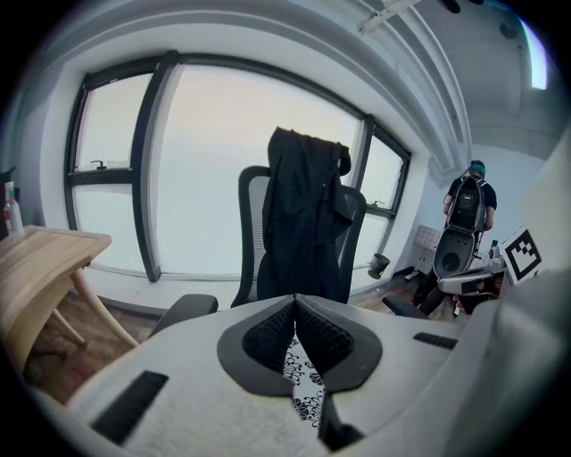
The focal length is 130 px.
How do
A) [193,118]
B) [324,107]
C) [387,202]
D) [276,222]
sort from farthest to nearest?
1. [387,202]
2. [324,107]
3. [193,118]
4. [276,222]

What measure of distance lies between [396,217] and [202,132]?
6.746 feet

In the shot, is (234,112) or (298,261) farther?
(234,112)

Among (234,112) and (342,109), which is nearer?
(234,112)

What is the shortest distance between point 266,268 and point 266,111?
0.915m

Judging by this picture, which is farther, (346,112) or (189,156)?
(346,112)

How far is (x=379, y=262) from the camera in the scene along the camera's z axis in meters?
1.349

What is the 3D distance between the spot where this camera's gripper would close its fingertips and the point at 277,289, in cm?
35.0

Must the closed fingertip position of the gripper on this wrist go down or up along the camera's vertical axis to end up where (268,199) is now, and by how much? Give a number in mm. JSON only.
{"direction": "up", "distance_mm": 147}

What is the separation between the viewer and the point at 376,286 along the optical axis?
4.383ft

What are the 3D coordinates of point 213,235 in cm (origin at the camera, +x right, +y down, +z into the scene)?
(-49.8, 4.3, 84.8)

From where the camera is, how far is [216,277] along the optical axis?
2.989ft

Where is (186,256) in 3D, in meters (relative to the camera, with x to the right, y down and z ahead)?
(-0.717, 0.199, 0.827)

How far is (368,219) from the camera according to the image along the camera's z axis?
4.259 feet

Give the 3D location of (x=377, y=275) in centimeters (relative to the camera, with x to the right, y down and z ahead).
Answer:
(107.6, 55.4, 138.1)

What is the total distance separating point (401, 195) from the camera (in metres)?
1.333

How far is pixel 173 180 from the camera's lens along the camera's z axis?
651mm

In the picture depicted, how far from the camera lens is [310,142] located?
0.457 meters

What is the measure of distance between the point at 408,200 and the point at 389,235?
488 mm

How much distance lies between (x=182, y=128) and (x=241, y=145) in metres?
0.380

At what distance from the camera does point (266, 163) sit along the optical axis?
2.651 ft

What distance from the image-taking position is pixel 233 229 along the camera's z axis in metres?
0.884

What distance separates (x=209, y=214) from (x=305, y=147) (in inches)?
27.47

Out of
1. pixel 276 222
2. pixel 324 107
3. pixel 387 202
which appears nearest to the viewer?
pixel 276 222

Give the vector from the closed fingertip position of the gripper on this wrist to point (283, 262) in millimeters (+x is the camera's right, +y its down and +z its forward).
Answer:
(-20, 55, 310)

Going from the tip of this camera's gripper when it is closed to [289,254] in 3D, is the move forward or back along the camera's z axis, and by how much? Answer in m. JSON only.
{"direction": "forward", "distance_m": 0.313}

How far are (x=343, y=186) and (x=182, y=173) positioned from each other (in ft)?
2.888
